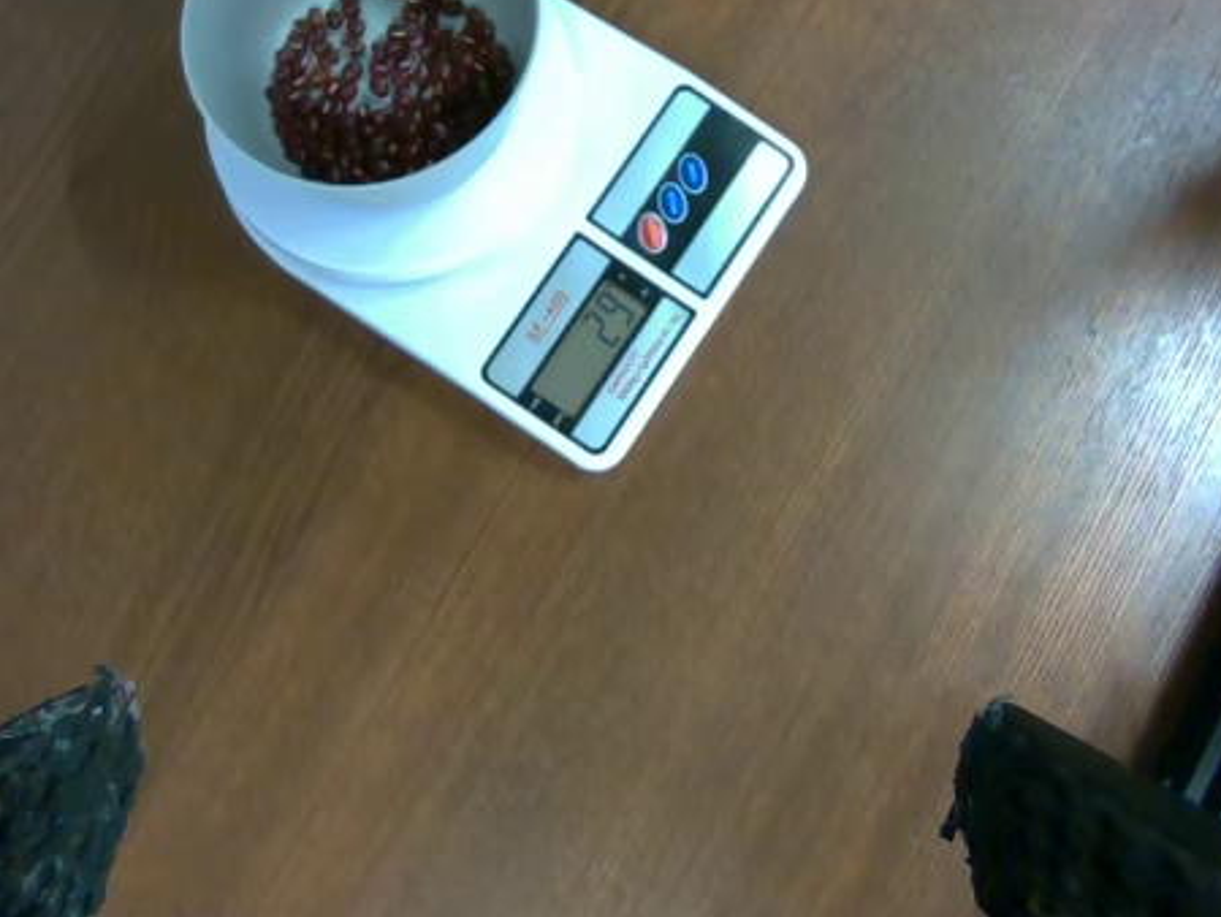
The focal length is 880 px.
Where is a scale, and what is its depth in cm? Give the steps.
Location: (546, 280)
Endpoints: (388, 337), (597, 20)
Apparent size = sqrt((597 - 388)**2 + (337 - 20)**2) = 380 px
Actual size ~ 15.2 cm
Depth = focal length * actual size / apparent size = 880 * 15.2 / 380 = 35.2 cm
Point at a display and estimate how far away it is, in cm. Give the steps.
Location: (611, 313)
Endpoints: (552, 402), (626, 295)
Apparent size = sqrt((626 - 552)**2 + (402 - 295)**2) = 130 px
Actual size ~ 5.0 cm
Depth = focal length * actual size / apparent size = 880 * 5.0 / 130 = 33.8 cm
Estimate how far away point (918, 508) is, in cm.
33.8
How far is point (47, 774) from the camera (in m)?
0.08
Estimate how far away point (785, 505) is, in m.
0.34
